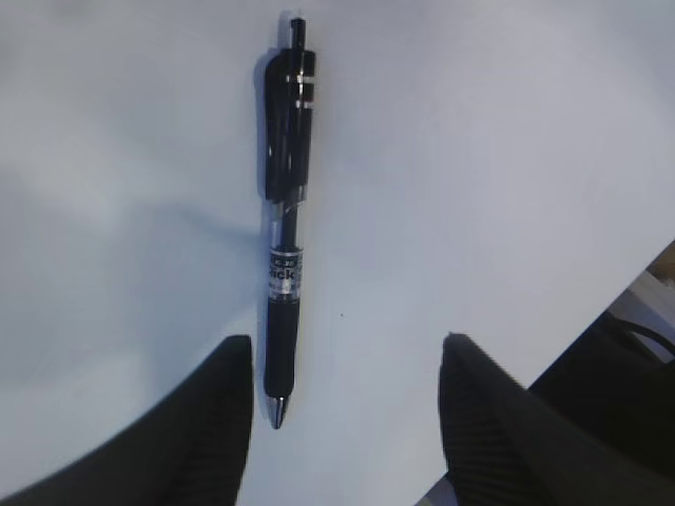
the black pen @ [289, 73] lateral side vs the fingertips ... left
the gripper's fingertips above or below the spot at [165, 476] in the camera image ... above
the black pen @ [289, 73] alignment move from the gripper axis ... left: 1.8cm, up: 6.2cm
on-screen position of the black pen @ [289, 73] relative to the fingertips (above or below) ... above
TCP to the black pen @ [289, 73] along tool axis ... 6.7cm
